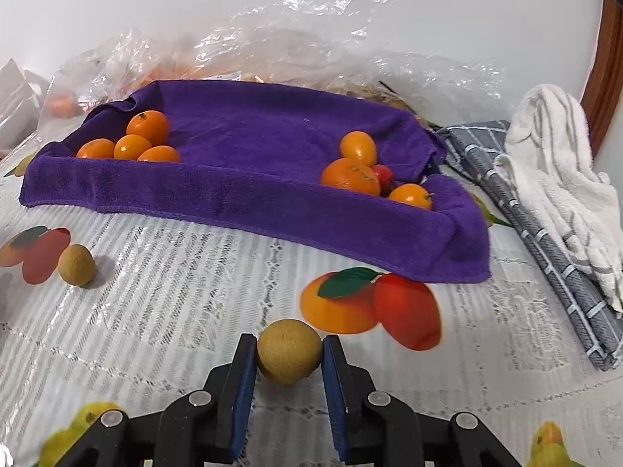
1. camera to the desk @ [187, 306] distance pls
I need it in centimetres. A rough figure will do. Tell me briefly.
Estimated at 15 centimeters.
2. narrower than 1 centimeter, the small tan fruit @ [289, 357]? (yes/no)
No
3. Now determine: the purple towel @ [245, 146] or the small tan fruit @ [289, 357], which is farther from the camera? Tell me briefly.
the purple towel
